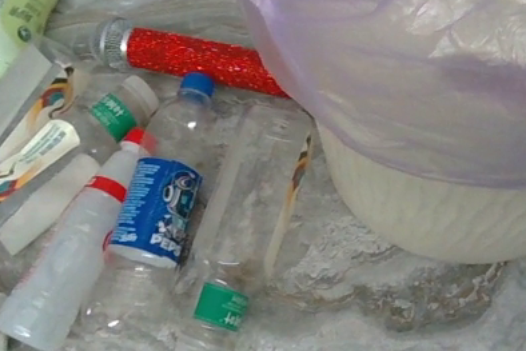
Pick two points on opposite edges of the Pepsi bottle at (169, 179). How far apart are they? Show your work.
Real span ~ 23.5 cm
Endpoints: (116, 331), (206, 76)
Span in the image = sqrt((206 - 116)**2 + (331 - 76)**2) = 270 px
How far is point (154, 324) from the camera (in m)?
0.429
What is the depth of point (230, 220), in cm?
42.7
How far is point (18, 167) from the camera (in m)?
0.451
